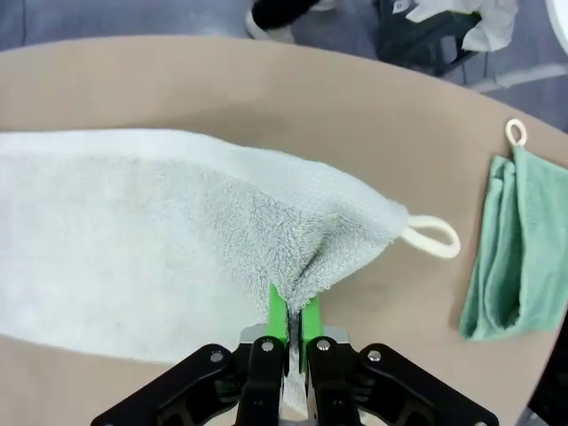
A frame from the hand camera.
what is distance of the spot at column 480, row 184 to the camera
About 25.2 cm.
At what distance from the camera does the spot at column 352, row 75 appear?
The spot at column 352, row 75 sits about 22.1 cm away.
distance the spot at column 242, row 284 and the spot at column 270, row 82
It comes to 14.8 cm.
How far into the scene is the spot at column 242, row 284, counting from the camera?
About 23.4 cm from the camera.
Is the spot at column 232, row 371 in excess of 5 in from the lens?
No.
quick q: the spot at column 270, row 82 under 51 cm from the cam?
Yes.
